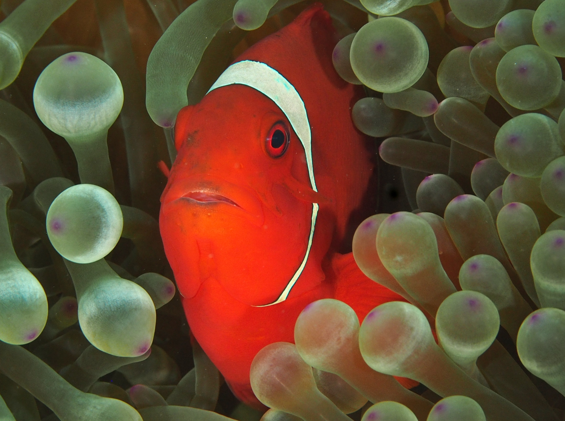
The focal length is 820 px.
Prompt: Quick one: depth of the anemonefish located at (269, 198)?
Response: 12.9 cm

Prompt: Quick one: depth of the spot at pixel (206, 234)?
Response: 12.4 cm

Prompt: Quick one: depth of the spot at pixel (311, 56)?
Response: 15.2 cm

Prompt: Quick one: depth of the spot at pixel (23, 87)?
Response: 15.8 cm

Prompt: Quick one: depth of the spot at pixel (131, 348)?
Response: 11.1 cm

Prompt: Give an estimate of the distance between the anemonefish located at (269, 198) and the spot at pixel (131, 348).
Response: 3.3 cm

